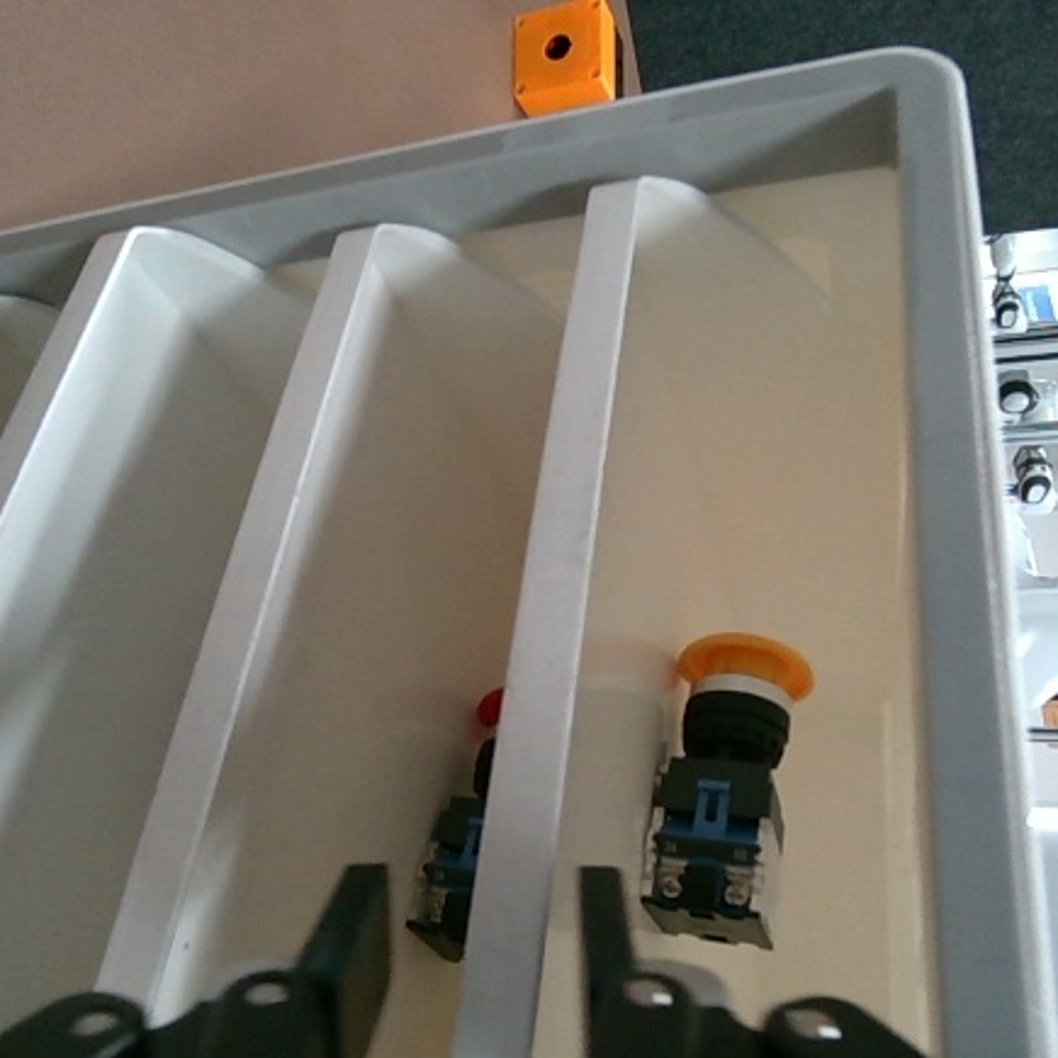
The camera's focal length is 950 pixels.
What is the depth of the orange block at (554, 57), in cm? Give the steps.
Physical size: about 8.5 cm
Opposite edges: (514, 66), (619, 45)
Apparent size = sqrt((619 - 514)^2 + (66 - 45)^2) = 107 px
Distance = focal length * physical size / apparent size = 950 * 8.5 / 107 = 75.5 cm
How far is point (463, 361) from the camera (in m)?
0.258
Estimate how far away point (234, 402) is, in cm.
27.6
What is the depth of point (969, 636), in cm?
13.3
